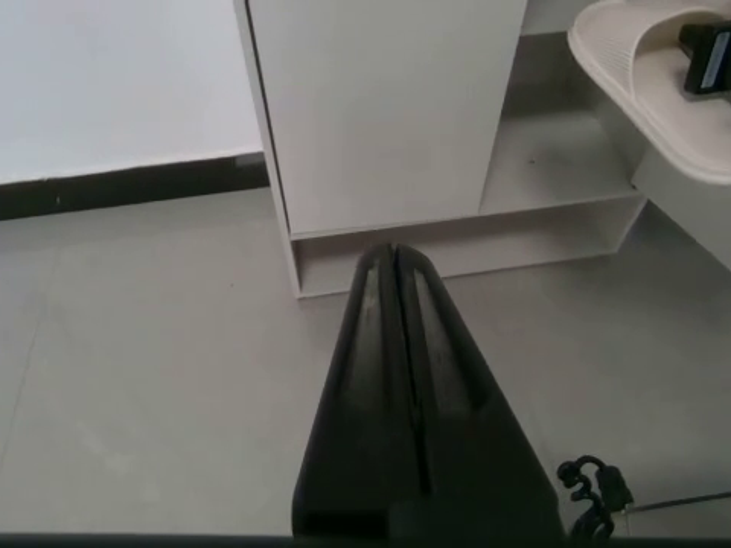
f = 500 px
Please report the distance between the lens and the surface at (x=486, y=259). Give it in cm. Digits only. 70.9
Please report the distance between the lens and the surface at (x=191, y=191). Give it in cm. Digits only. 77.3
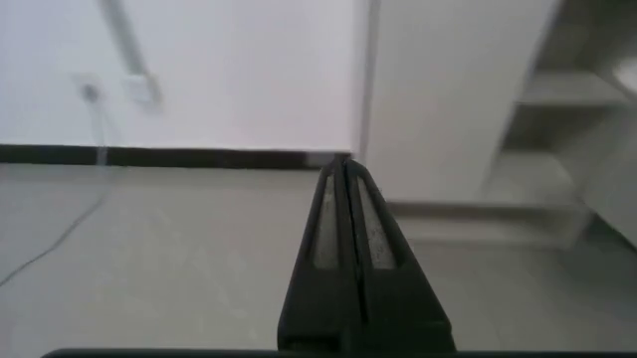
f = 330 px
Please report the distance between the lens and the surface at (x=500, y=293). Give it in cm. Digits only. 63.3
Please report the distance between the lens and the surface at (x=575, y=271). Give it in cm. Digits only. 66.4
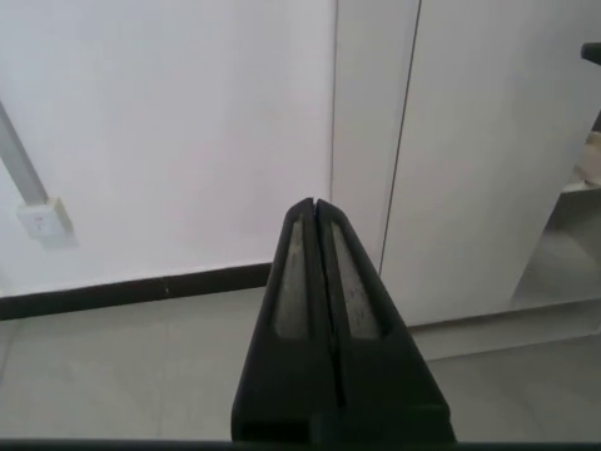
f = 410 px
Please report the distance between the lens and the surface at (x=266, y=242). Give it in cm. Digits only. 80.5
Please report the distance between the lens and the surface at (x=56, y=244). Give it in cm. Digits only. 71.6
